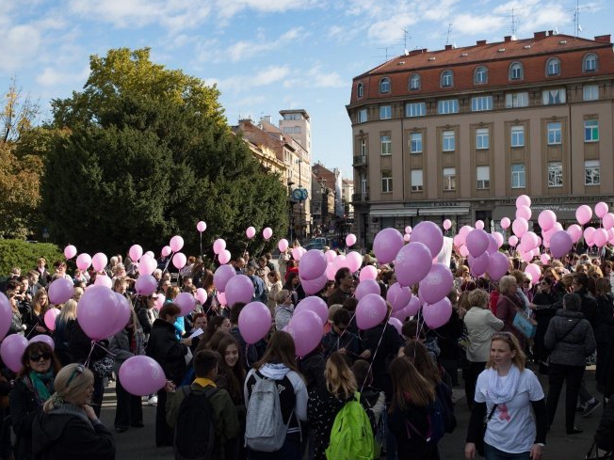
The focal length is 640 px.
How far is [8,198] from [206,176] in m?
13.5

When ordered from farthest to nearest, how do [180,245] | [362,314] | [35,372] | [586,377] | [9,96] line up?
1. [9,96]
2. [180,245]
3. [586,377]
4. [362,314]
5. [35,372]

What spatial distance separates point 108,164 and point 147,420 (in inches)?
674

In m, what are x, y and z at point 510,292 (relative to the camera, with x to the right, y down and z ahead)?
(2.67, 0.81, 8.37)

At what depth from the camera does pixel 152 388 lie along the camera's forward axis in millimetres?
5148

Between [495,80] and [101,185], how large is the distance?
108ft

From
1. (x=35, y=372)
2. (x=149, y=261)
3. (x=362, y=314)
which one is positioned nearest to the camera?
(x=35, y=372)

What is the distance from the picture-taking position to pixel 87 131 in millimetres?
24661

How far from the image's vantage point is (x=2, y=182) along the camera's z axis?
3273 cm

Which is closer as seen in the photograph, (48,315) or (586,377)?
(48,315)

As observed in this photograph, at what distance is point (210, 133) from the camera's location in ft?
88.6

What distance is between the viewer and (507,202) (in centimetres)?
4666

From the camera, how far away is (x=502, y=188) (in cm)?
4696

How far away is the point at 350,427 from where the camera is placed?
14.2 feet

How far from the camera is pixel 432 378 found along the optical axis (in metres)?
4.77

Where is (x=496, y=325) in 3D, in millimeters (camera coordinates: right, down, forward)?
(2183, 1094, 7377)

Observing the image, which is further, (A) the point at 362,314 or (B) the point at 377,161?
(B) the point at 377,161

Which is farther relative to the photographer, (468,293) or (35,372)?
(468,293)

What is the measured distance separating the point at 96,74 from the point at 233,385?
34.0 m

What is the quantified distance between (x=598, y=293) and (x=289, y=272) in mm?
5964

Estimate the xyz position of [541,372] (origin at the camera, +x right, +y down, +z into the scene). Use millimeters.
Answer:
(3619, 2204, 9881)

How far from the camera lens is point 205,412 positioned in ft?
14.2

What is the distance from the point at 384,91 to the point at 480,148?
8.73m
